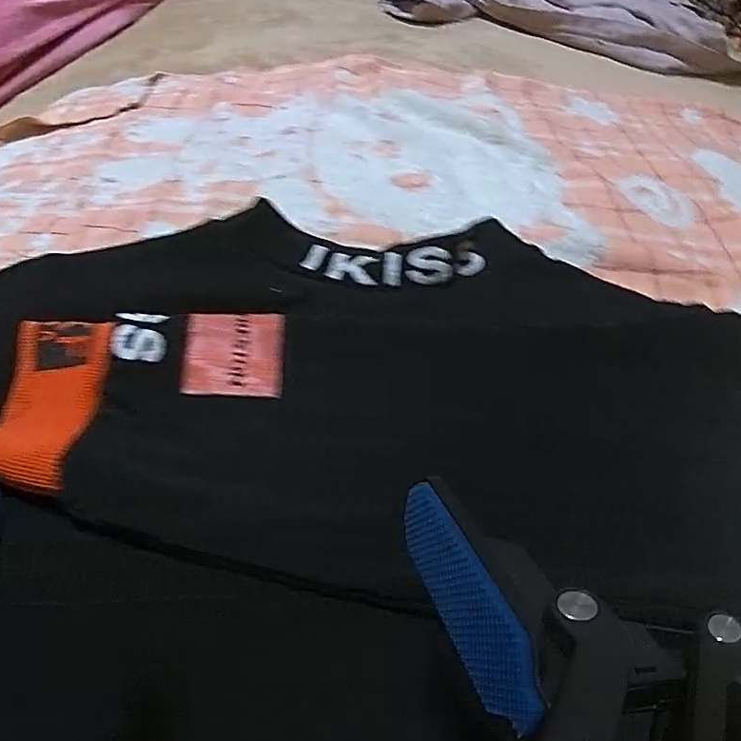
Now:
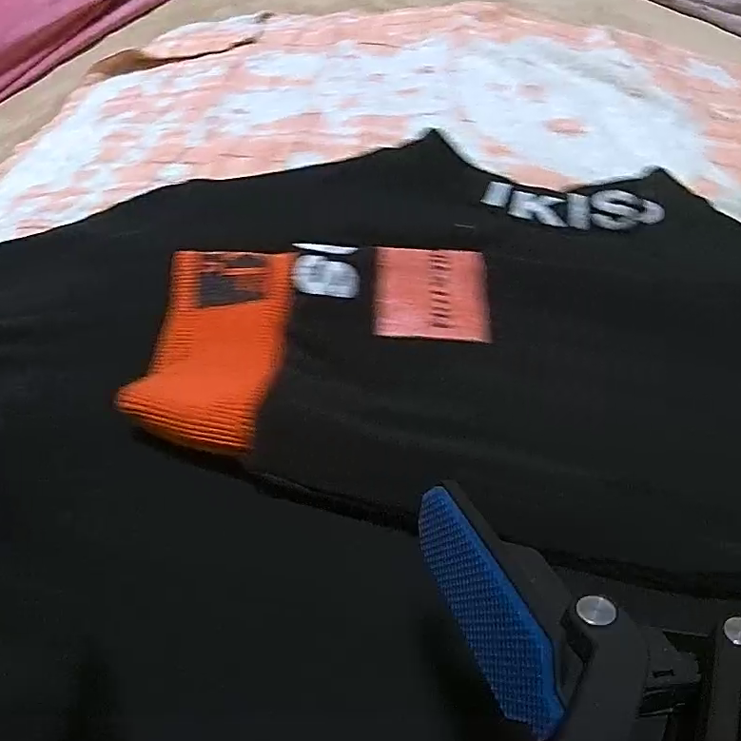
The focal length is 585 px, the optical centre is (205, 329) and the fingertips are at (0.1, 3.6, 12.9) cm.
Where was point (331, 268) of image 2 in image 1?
[143, 336]
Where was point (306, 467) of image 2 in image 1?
[110, 507]
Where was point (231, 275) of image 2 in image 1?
[62, 342]
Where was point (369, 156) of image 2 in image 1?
[204, 226]
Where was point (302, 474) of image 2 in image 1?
[106, 513]
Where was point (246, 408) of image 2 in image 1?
[57, 458]
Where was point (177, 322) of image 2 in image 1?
[20, 383]
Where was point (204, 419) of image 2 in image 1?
[26, 466]
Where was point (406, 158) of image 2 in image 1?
[234, 227]
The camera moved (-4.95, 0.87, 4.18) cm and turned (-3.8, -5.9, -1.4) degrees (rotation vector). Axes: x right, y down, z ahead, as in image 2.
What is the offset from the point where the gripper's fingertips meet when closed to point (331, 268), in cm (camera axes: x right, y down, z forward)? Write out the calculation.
Match in image 1: (143, 336)
Lens distortion: small
With the camera's turn undone = (143, 336) rotated by (3.8, 5.9, 1.4) degrees = (204, 296)
Parallax in x = 204 - 331 = -127 px
Pixels from centre = 204 - 205 = -1 px
Depth = (focal length * move right - pixels from centre * move ahead) / parallax = (585 * (-4.95) - (-1) * 4.18) / (-127) = (-2895.75 - (-4.18)) / (-127) = -2891.57 / (-127) = 22.8 cm
Right of the camera = (x - centre x) * depth / focal length = (331 - 205) * 22.8 / 585 = 4.9 cm
Down from the camera = (y - centre y) * depth / focal length = (268 - 329) * 22.8 / 585 = -2.4 cm
Offset = (right, down, depth) - fingertips = (4.9, -2.4, 22.8) - (0.1, 3.6, 12.9) = (4.8, -6.0, 9.9) cm
Is that point where the fingertips would close? no
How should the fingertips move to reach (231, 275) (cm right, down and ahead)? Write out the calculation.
Match in image 1: (62, 342)
Lens distortion: small
With the camera's turn undone = (62, 342) rotated by (3.8, 5.9, 1.4) degrees = (125, 301)
Parallax in x = 125 - 231 = -106 px
Pixels from centre = 125 - 205 = -80 px
Depth = (focal length * move right - pixels from centre * move ahead) / parallax = (585 * (-4.95) - (-80) * 4.18) / (-106) = (-2895.75 - (-334.4)) / (-106) = -2561.35 / (-106) = 24.2 cm
Right of the camera = (x - centre x) * depth / focal length = (231 - 205) * 24.2 / 585 = 1.1 cm
Down from the camera = (y - centre y) * depth / focal length = (275 - 329) * 24.2 / 585 = -2.2 cm
Offset = (right, down, depth) - fingertips = (1.1, -2.2, 24.2) - (0.1, 3.6, 12.9) = (1.0, -5.8, 11.3) cm
Is that point where the fingertips would close? no
